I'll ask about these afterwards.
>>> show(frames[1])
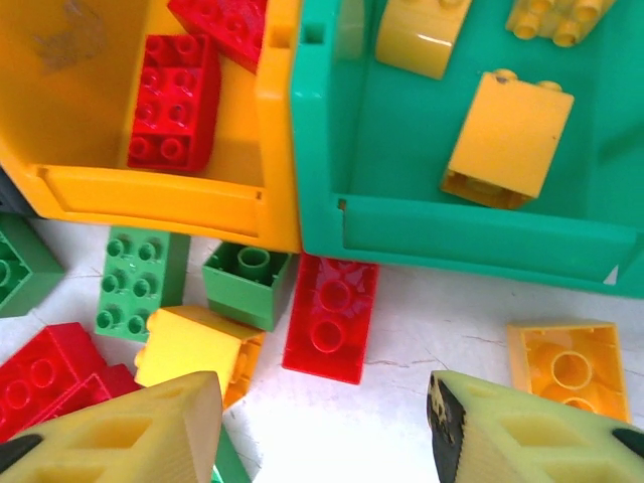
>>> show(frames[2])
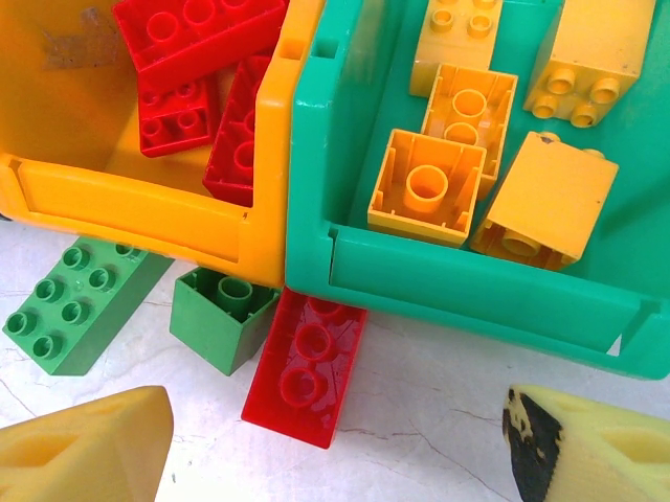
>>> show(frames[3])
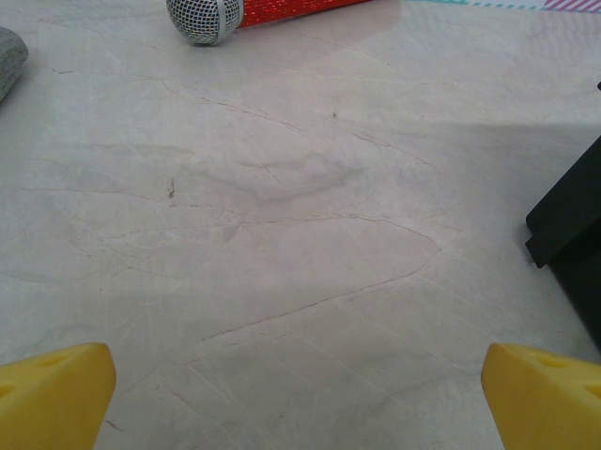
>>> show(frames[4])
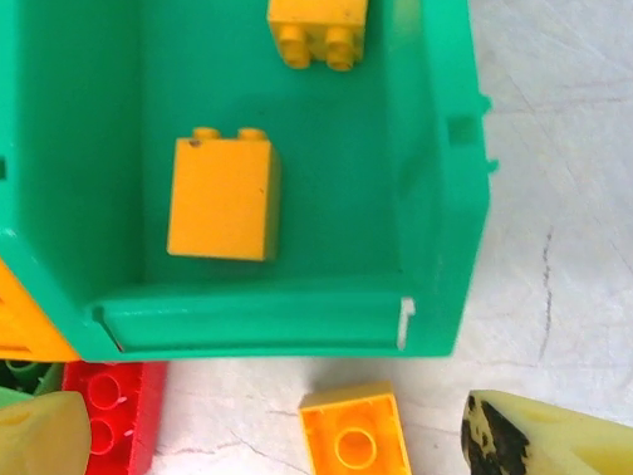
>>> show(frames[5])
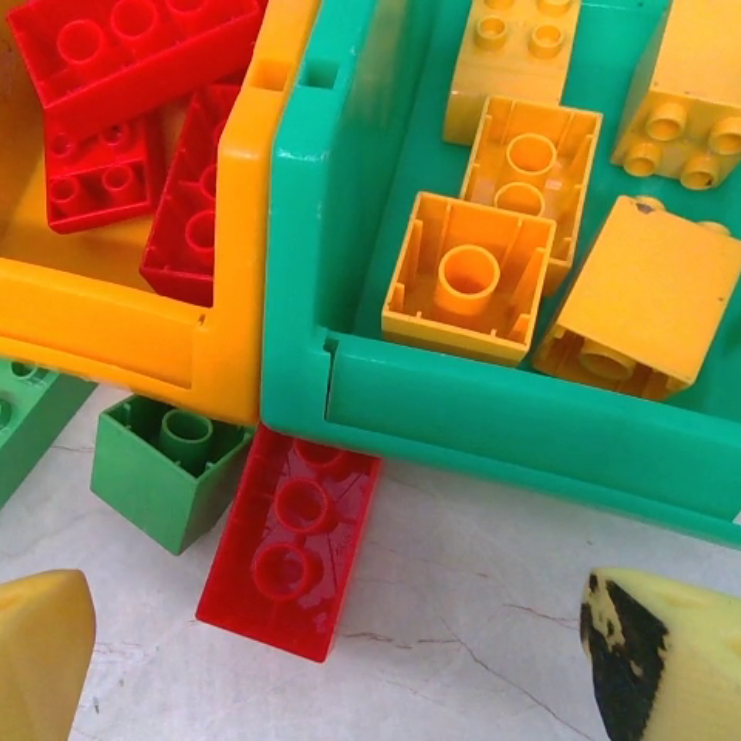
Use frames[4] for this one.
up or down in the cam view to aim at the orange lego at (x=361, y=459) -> Down.
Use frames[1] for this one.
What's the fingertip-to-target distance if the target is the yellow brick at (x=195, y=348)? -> 8.0cm.
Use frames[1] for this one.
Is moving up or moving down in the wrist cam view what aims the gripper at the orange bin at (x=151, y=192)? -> Up.
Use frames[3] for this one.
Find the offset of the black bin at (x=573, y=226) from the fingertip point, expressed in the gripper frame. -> 11.6cm right; 0.5cm up; 6.9cm forward.
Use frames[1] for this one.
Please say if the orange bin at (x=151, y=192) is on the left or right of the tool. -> Left.
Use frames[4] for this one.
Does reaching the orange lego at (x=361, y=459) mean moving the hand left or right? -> Right.
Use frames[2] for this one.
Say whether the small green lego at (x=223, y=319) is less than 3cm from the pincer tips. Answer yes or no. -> No.
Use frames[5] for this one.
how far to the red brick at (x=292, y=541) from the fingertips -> 5.2cm.
